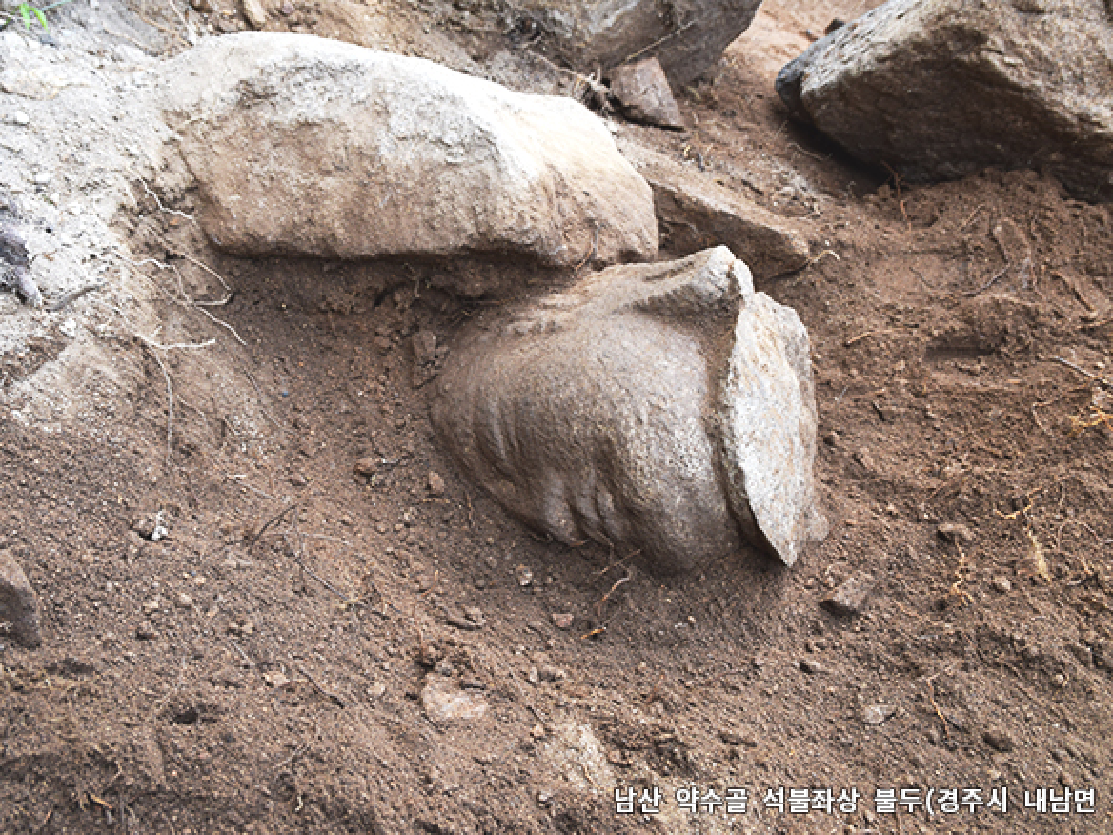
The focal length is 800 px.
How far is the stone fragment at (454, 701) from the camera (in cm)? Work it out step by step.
Edge pixels: (421, 704), (487, 704)
Physical span ≈ 13.4 cm
Apparent span = 487 − 421 = 66 px
Depth = focal length × physical span / apparent span = 800 × 13.4 / 66 = 162.4 cm
